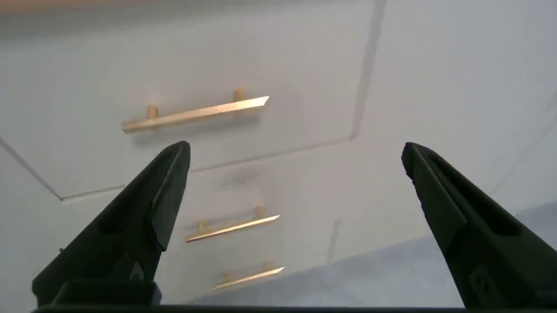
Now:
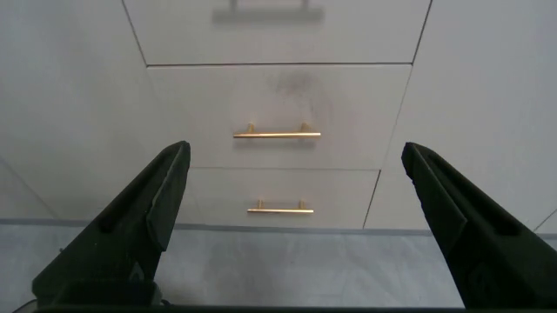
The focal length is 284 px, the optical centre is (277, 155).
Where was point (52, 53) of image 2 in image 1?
out of view
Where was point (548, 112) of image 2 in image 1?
[473, 157]
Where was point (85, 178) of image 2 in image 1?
out of view
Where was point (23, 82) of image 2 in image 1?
out of view
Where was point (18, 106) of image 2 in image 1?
out of view
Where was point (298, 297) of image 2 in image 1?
out of view
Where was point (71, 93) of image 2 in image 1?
out of view
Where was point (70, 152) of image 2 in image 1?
out of view
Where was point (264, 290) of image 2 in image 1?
out of view
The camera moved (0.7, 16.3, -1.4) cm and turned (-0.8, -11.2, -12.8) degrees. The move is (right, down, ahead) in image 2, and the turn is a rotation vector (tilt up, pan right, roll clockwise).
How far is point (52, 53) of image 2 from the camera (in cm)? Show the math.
Match in image 1: out of view, so can't triangulate
Depth by eye ≈ 42.1 cm
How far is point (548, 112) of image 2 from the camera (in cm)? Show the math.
Match in image 1: (473, 157)
Lens distortion: small
With the camera's turn undone = (473, 157) rotated by (0.8, 11.2, 12.8) degrees = (562, 211)
Disparity in y = 211 - 112 = 99 px
Pixels from centre = 211 - 155 = 56 px
Depth = (focal length * move down - pixels from centre * move ahead) / disparity = (284 * 16.3 - 56 * (-1.4)) / 99 = (4629.2 - (-78.4)) / 99 = 4707.6 / 99 = 47.6 cm
